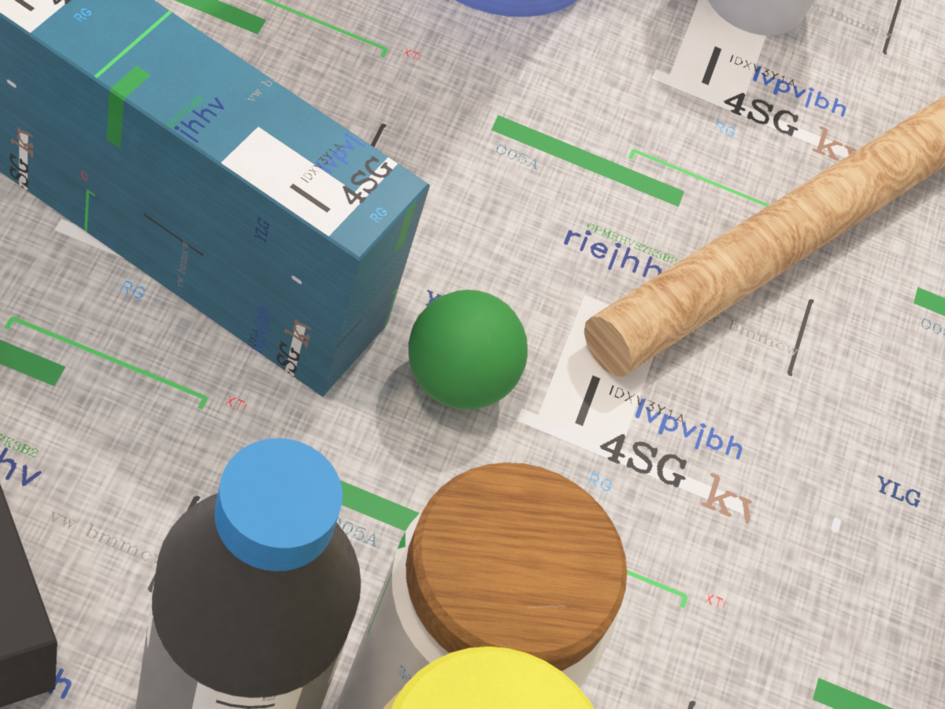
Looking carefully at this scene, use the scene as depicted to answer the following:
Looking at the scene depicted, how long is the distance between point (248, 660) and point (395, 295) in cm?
21.3

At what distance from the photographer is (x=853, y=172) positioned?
73.3 cm

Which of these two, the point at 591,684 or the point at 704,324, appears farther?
the point at 704,324

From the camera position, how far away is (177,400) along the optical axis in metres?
0.65

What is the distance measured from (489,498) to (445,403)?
153 millimetres

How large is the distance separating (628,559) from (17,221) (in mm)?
250

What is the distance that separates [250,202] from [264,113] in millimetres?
32

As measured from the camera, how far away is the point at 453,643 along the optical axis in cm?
48.4

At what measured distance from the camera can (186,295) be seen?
2.180ft

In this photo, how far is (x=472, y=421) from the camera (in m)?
0.67

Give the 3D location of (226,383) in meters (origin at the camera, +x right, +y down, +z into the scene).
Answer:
(-0.086, 0.010, 0.655)

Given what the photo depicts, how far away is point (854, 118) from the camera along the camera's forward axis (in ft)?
2.57

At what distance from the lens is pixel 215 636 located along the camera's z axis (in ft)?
1.56

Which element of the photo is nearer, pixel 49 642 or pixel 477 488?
pixel 477 488

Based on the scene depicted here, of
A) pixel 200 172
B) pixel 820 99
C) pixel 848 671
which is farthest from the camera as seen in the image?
pixel 820 99

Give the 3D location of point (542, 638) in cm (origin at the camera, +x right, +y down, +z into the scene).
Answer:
(1.8, 7.3, 48.3)

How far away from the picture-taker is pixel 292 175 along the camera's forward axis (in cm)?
59.9

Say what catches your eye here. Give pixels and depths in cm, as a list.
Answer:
- jar (494,580): 48.9 cm
- ball (468,349): 63.6 cm
